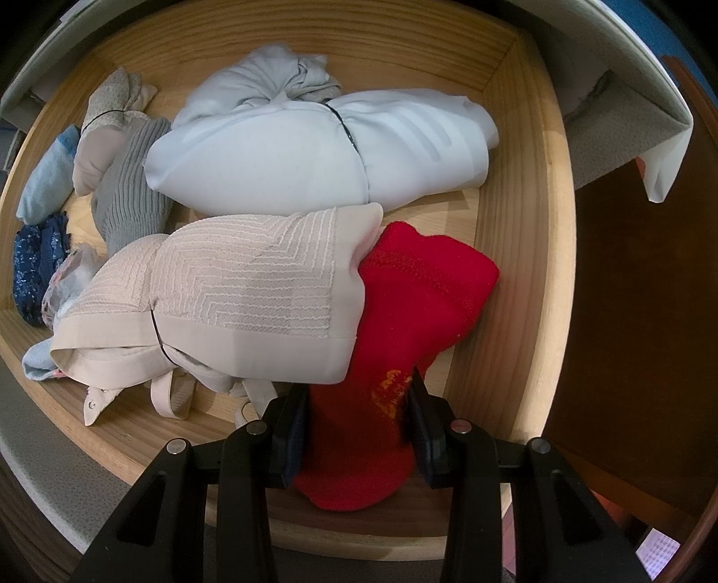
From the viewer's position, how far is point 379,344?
9.3cm

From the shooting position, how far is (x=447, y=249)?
10.4 centimetres

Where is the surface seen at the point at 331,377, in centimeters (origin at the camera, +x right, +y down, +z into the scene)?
(-0.9, 2.4, 8.3)

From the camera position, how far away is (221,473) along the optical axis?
50mm

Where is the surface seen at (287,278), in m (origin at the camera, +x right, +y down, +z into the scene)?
(-0.022, -0.007, 0.082)

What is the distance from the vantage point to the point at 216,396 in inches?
5.93

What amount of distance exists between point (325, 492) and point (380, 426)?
0.035 m

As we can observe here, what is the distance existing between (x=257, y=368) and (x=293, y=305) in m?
0.024

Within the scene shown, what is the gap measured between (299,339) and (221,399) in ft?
0.364

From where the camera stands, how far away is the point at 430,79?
16.1 centimetres

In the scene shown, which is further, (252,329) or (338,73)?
(338,73)

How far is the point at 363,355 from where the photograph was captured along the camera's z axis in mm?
92

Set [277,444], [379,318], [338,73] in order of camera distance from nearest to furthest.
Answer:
[277,444]
[379,318]
[338,73]

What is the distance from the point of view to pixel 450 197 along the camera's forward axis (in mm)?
160

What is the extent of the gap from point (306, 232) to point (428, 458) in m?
0.079

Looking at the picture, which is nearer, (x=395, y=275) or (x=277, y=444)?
(x=277, y=444)

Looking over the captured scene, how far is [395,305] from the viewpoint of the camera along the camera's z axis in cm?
9.6
